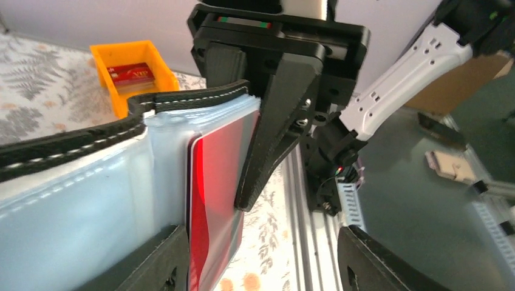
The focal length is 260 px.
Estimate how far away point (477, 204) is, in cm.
65.3
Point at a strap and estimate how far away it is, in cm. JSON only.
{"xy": [31, 156], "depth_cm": 4.9}
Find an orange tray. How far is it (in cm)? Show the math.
Position in the image: (113, 54)
Edges: (100, 85), (160, 55)
Apparent size = √((160 - 100)² + (85 - 55)²) = 67 px
True size ≈ 13.9 cm
Distance from the camera = focal length · true size / apparent size = 260 · 13.9 / 67 = 53.9 cm
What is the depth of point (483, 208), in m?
0.65
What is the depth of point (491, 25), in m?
0.33
